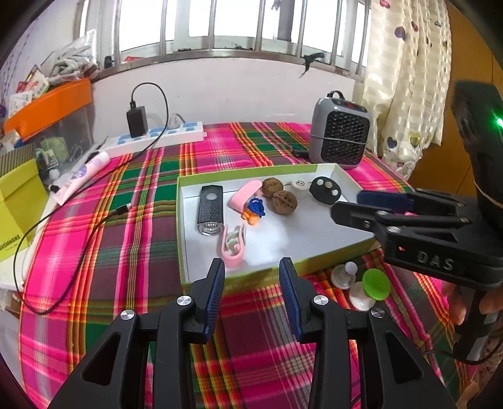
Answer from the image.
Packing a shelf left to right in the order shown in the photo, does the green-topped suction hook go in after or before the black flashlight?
After.
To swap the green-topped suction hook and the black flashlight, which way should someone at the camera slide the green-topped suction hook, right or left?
Left.
